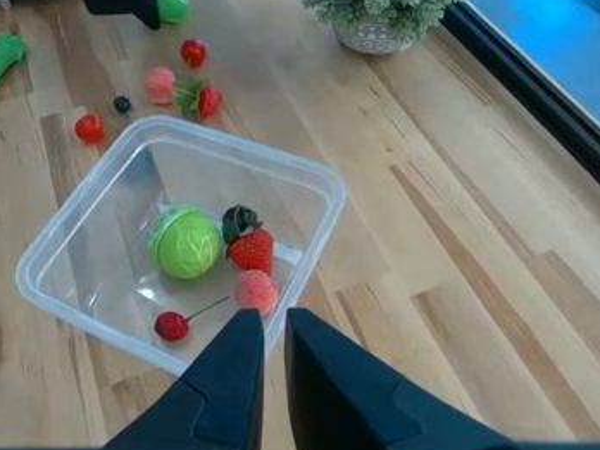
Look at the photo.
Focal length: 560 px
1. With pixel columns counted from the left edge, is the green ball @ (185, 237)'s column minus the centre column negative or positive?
negative
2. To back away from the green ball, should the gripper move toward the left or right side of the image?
right
